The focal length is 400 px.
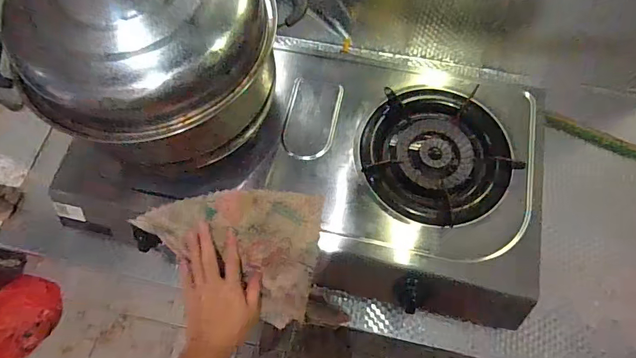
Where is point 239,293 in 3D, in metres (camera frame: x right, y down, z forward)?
(-0.110, 0.160, 0.565)

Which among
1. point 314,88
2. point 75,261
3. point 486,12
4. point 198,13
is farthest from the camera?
point 75,261

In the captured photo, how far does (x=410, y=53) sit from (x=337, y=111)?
249 mm

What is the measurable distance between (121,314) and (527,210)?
4.124ft

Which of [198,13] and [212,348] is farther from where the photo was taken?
[212,348]

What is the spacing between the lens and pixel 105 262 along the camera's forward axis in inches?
50.91

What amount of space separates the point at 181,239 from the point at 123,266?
0.87 meters

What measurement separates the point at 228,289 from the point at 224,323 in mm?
48

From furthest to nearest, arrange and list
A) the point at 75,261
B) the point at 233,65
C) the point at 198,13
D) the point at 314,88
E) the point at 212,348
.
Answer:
1. the point at 75,261
2. the point at 314,88
3. the point at 212,348
4. the point at 233,65
5. the point at 198,13

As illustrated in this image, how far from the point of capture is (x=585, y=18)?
30.02 inches

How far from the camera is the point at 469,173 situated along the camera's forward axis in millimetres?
609

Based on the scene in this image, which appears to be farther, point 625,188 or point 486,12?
point 486,12

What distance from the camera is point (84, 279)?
1.28 m

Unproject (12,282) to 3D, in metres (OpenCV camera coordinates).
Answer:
(-0.974, 0.331, 1.287)

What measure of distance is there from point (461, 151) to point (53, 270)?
128.4 centimetres

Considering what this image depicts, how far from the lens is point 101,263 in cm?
129.0

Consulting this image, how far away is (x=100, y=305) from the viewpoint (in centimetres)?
129.1

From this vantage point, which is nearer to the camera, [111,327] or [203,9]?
[203,9]

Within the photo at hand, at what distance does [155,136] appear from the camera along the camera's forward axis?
0.43 metres

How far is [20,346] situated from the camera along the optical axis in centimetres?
127.5

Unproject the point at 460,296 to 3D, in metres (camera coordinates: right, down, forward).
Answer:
(0.214, 0.177, 0.608)

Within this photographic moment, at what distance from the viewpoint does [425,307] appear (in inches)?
23.93

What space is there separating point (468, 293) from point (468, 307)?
2.0 cm
